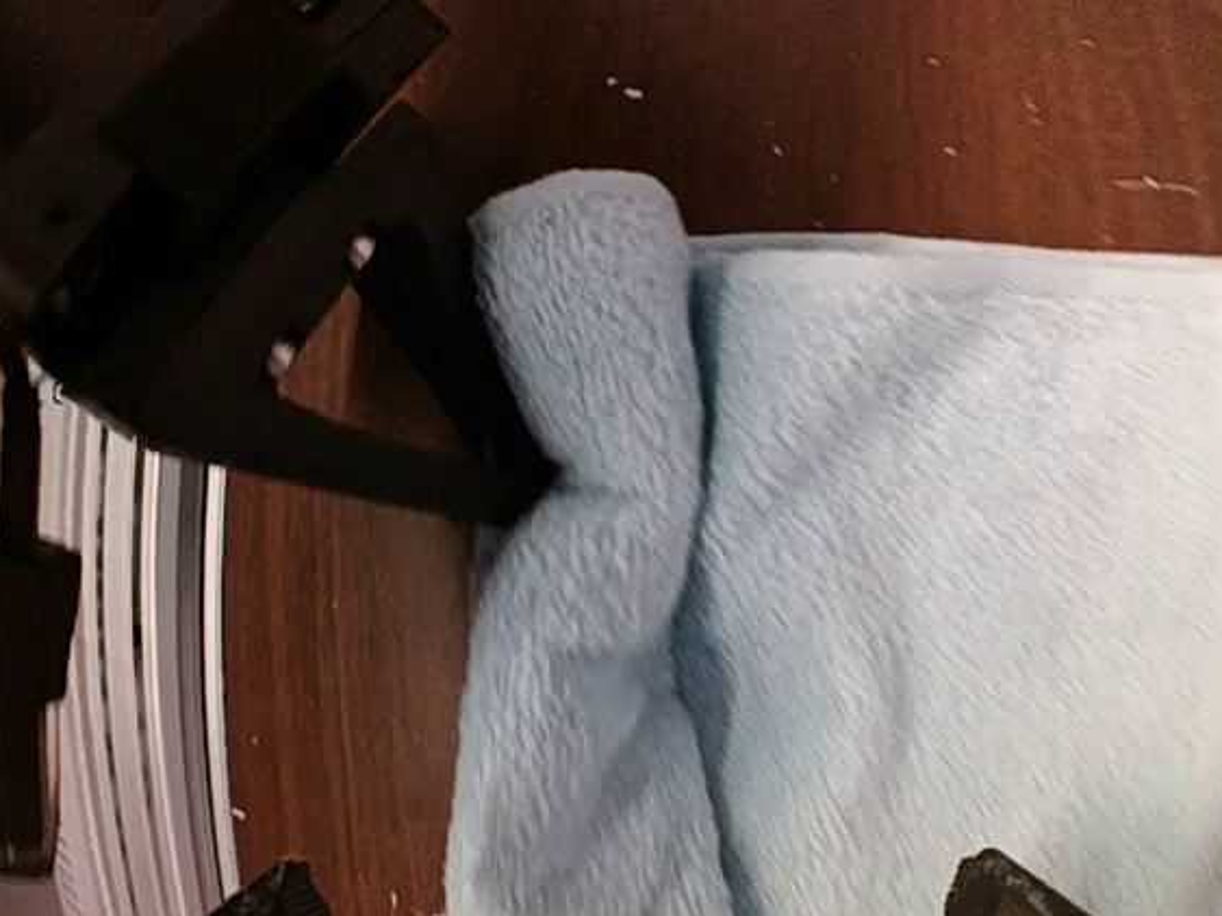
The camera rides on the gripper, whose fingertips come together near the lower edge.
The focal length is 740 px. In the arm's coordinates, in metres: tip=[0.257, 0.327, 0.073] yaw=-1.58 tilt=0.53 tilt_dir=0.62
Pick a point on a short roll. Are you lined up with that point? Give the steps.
Short roll: pixel (576, 587)
Spot straight below the gripper: (714, 802)
Gap right in the picture ≈ -0.018 m
Gap up in the picture ≈ 0.043 m
Picture right, in the arm's axes = (cos(yaw), sin(yaw)) = (cos(-1.58), sin(-1.58)) = (-0.009, -1.000)
Picture up, in the arm's axes = (-sin(yaw), cos(yaw)) = (1.000, -0.009)
Move = gap right × picture right + gap up × picture up = -0.018 × (-0.009, -1.000) + 0.043 × (1.000, -0.009) = (0.043, 0.018) m
Target = tip + move = (0.257, 0.327) + (0.043, 0.018) = (0.300, 0.345) m
Distance to move = √(0.043² + 0.018²) = 0.047 m
Lined up (within 0.02 m)? 0.047 ≥ 0.02, so no
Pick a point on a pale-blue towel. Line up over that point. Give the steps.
Pale-blue towel: pixel (901, 608)
Spot straight below the gripper: (714, 802)
Gap right in the picture ≈ 0.034 m
Gap up in the picture ≈ 0.036 m
Picture right, in the arm's axes = (cos(yaw), sin(yaw)) = (cos(-1.58), sin(-1.58)) = (-0.009, -1.000)
Picture up, in the arm's axes = (-sin(yaw), cos(yaw)) = (1.000, -0.009)
Move = gap right × picture right + gap up × picture up = 0.034 × (-0.009, -1.000) + 0.036 × (1.000, -0.009) = (0.036, -0.034) m
Target = tip + move = (0.257, 0.327) + (0.036, -0.034) = (0.293, 0.293) m
Distance to move = √(0.036² + (-0.034)²) = 0.050 m
Already lined up (within 0.02 m)? 0.050 ≥ 0.02, so no
